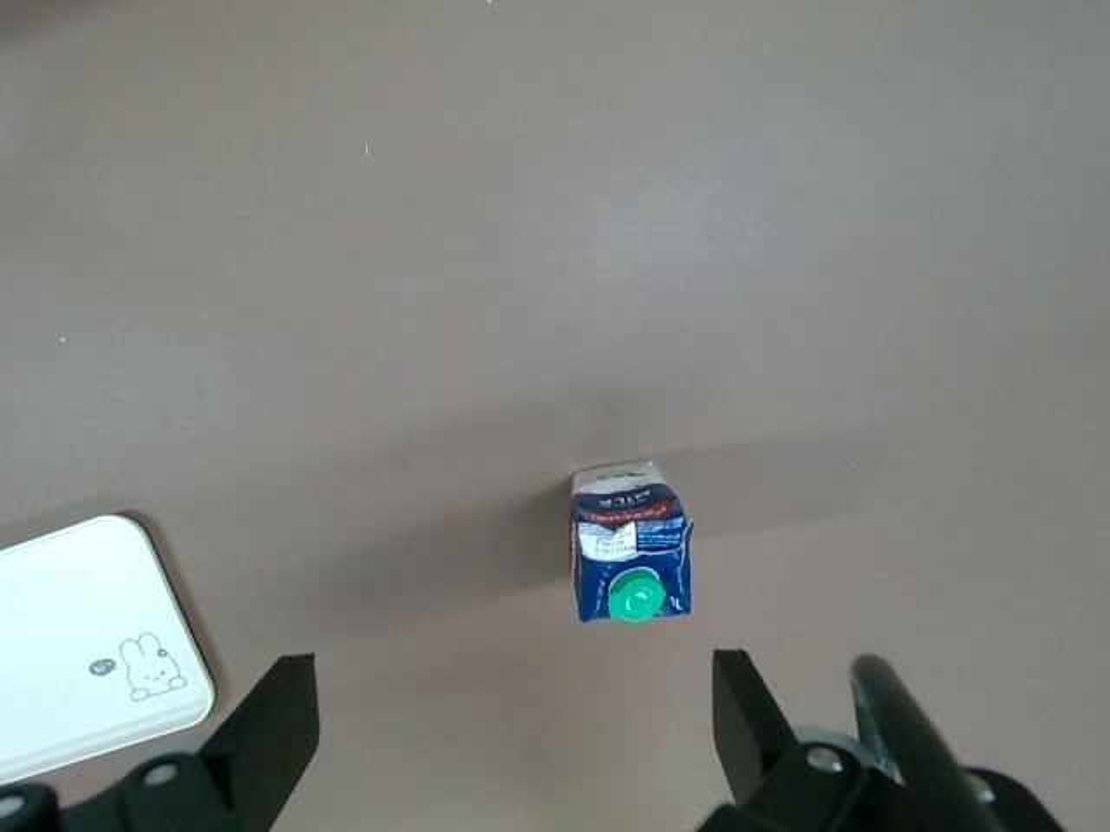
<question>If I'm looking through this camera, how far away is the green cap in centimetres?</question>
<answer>40.1</answer>
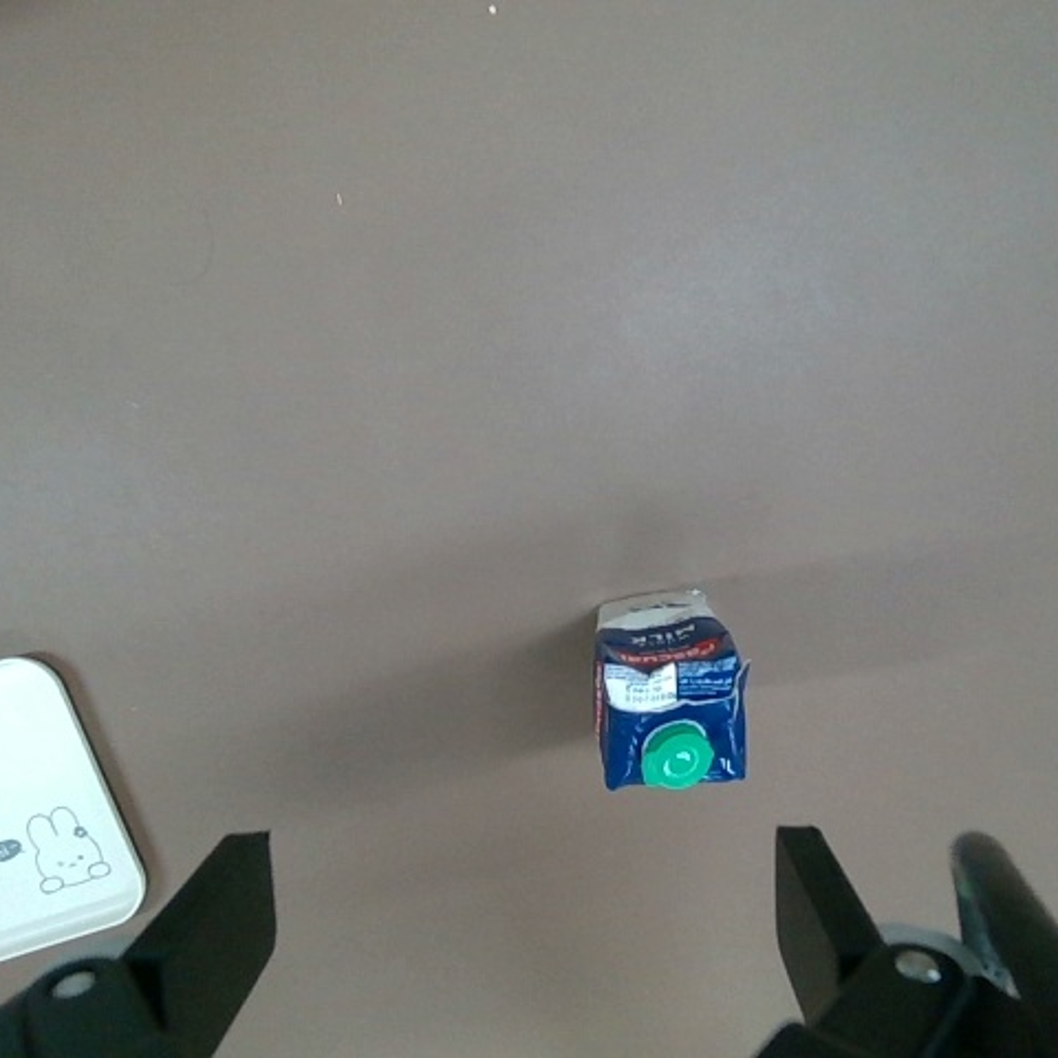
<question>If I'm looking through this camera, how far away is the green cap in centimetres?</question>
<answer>40.4</answer>
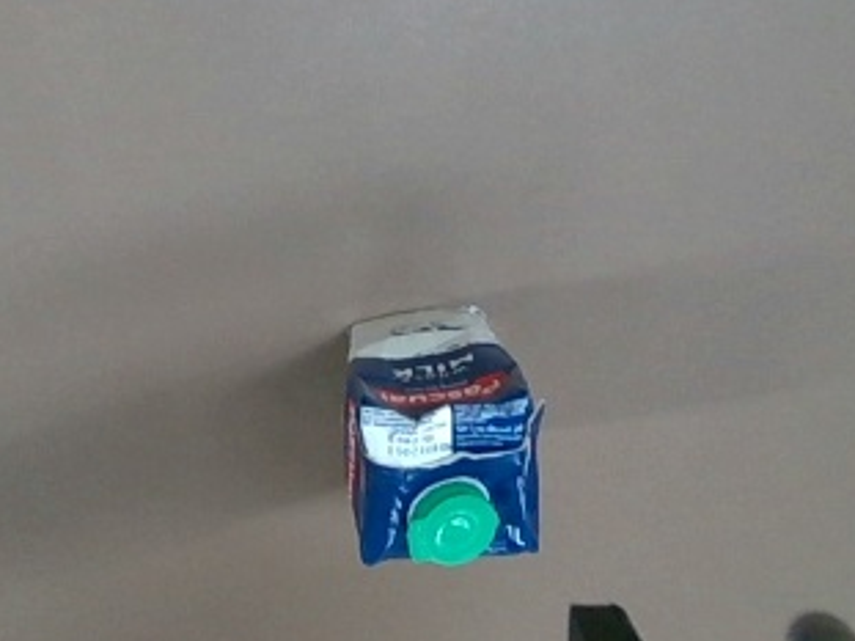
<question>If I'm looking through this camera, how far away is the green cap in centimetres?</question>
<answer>39.6</answer>
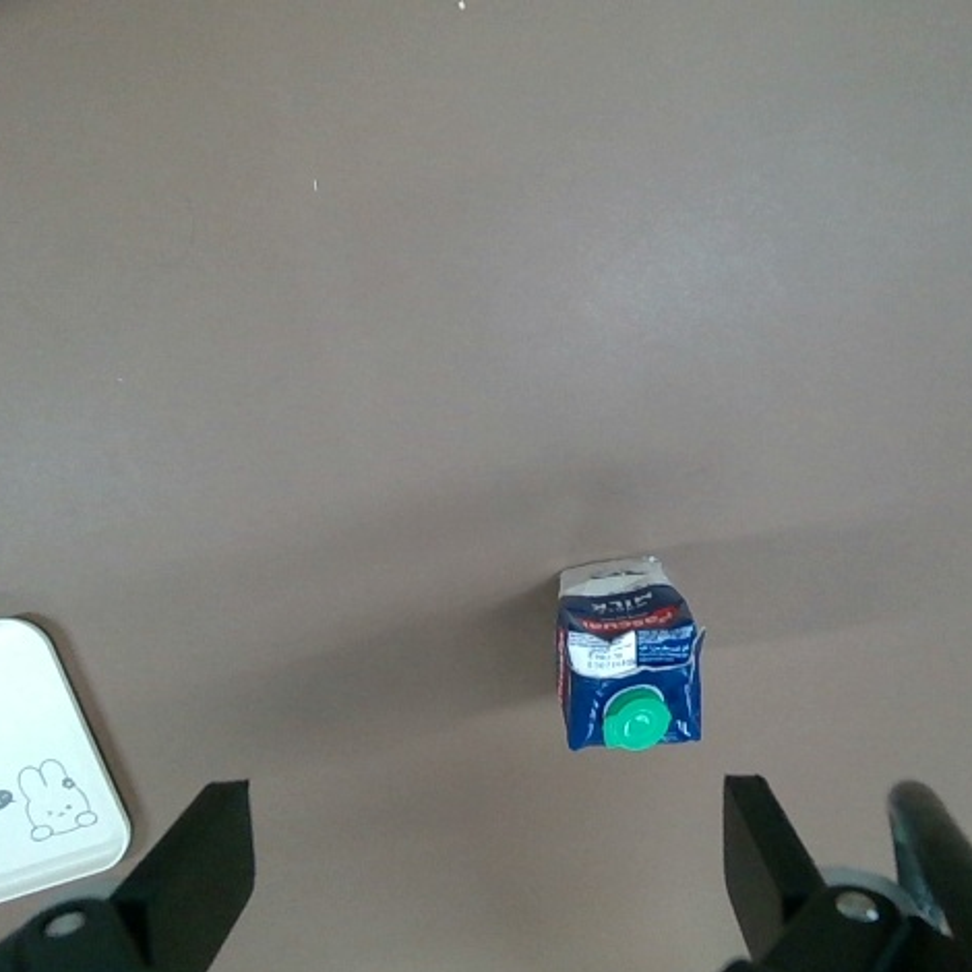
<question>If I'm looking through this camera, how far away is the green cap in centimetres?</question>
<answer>39.9</answer>
